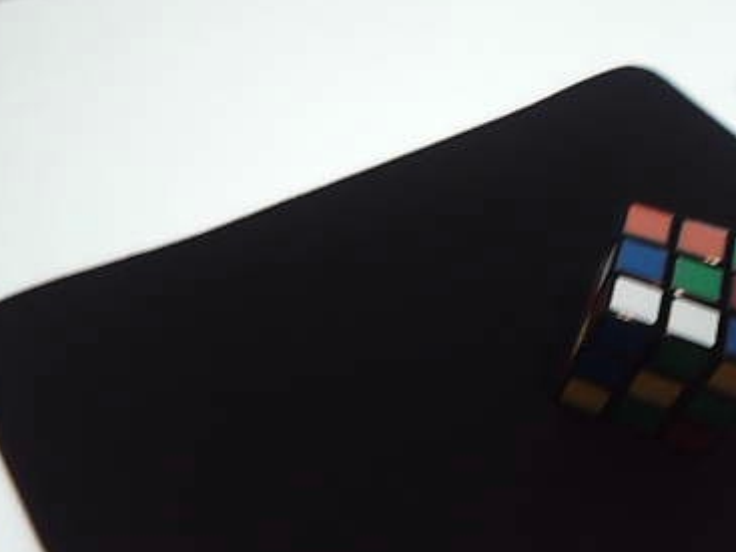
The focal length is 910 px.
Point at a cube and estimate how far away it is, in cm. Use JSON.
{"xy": [672, 356], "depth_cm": 29.9}
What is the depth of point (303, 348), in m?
0.345
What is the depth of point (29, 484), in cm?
29.9
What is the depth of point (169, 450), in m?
0.312
